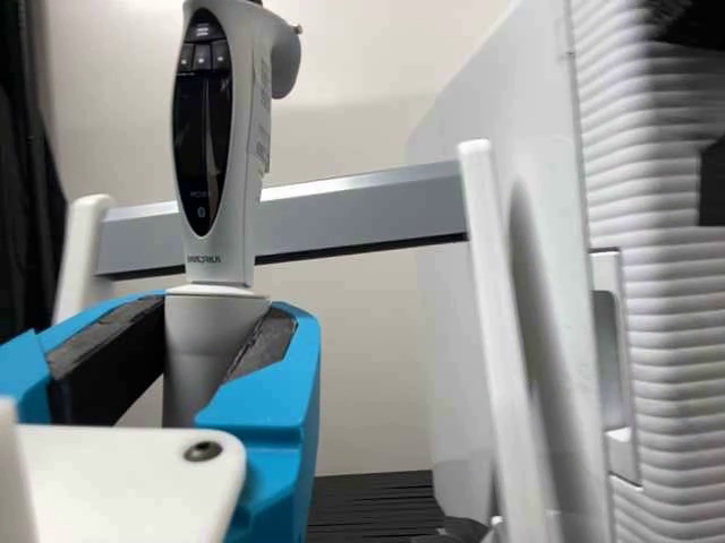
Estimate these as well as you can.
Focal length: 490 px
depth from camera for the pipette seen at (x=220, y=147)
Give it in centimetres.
Roughly 12.0 centimetres
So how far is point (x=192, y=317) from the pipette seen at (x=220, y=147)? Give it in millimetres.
Roughly 42 millimetres
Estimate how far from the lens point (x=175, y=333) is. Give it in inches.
Roughly 4.7 inches
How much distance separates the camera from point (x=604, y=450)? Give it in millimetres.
Roughly 250 millimetres
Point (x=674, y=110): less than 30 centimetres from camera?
Yes
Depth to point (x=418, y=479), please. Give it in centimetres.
Roughly 73.2 centimetres
